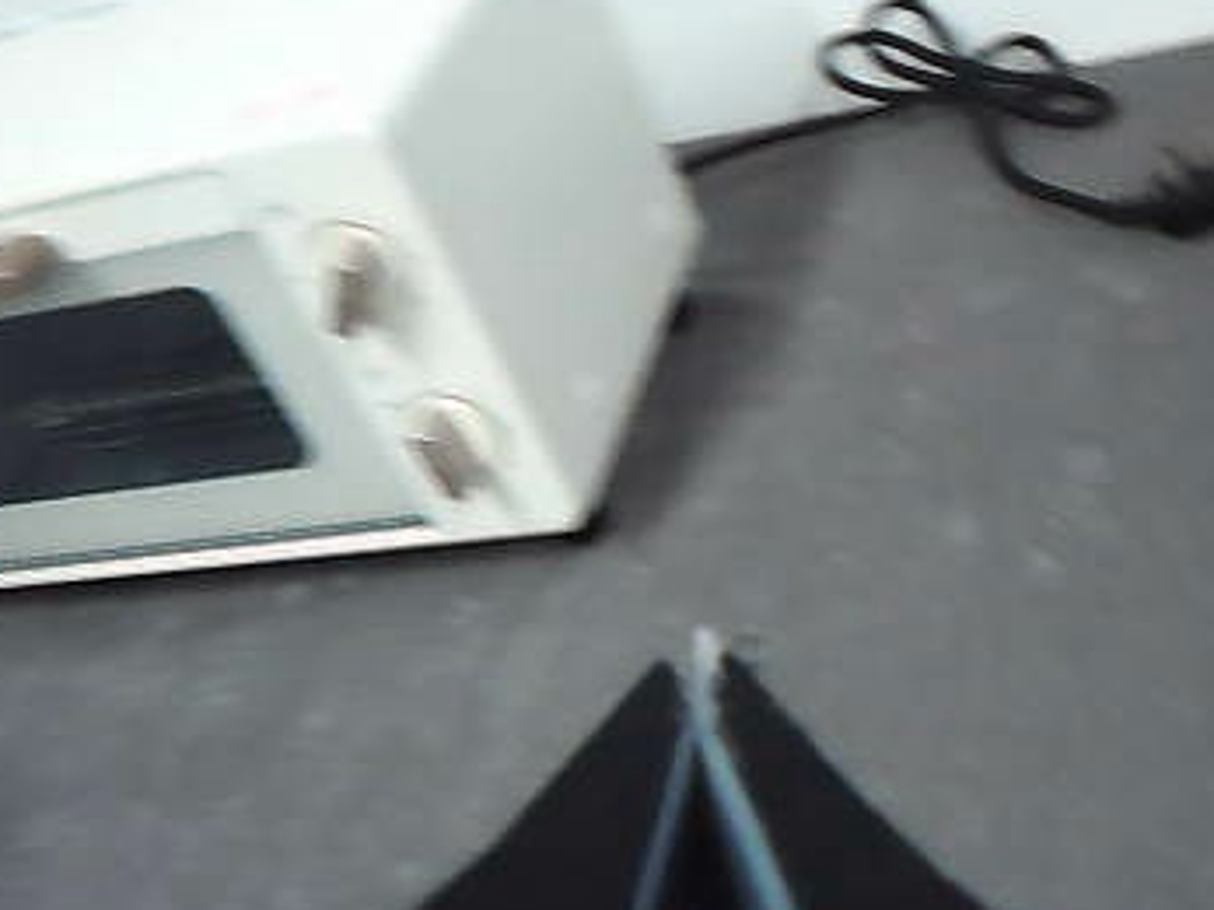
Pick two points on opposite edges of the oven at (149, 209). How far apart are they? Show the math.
Actual size ≈ 25.4 cm
Endpoints: (96, 12), (245, 563)
Size in pixels = √((245 - 96)² + (563 - 12)²) = 571 px
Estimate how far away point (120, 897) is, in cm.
55.6
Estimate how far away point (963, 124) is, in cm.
79.8
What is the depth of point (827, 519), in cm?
58.9
